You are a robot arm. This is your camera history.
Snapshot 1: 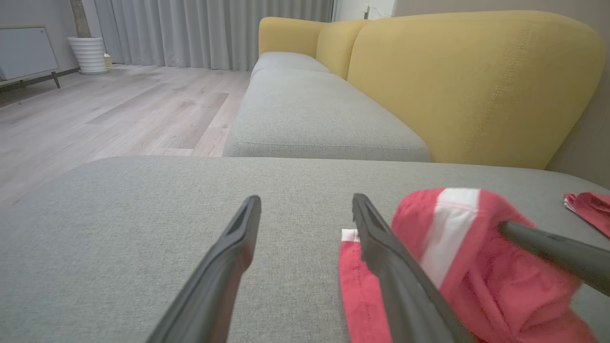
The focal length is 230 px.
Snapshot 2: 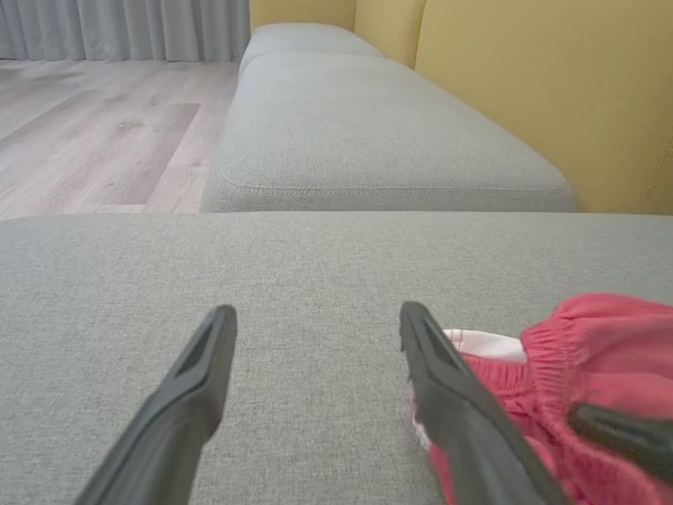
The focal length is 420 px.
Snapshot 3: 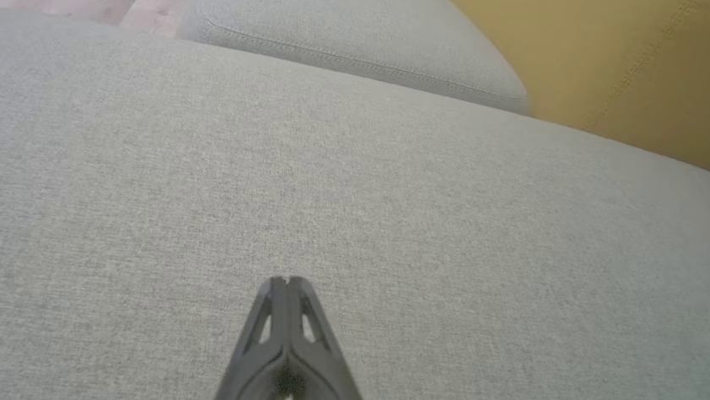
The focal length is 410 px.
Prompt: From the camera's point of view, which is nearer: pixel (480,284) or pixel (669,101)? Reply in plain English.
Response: That's pixel (480,284).

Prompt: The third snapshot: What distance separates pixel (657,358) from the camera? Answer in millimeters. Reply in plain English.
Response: Maybe 257 mm.

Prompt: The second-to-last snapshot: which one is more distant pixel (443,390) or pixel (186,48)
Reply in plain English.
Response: The farther one is pixel (186,48).

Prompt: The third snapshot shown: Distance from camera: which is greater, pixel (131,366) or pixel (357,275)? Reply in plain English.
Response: That would be pixel (357,275).

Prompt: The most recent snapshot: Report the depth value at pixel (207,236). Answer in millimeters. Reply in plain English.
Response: It's roughly 207 mm from the lens.

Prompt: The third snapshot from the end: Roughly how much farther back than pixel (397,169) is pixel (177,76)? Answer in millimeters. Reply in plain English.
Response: The gap is 2268 mm.

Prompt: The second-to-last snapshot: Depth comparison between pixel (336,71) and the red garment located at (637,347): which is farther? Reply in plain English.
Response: Pixel (336,71) is deeper.

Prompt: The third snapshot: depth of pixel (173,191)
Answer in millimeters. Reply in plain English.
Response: Somewhere near 222 mm.

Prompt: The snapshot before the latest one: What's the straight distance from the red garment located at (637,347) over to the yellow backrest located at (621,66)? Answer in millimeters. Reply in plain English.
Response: My estimate is 607 mm.

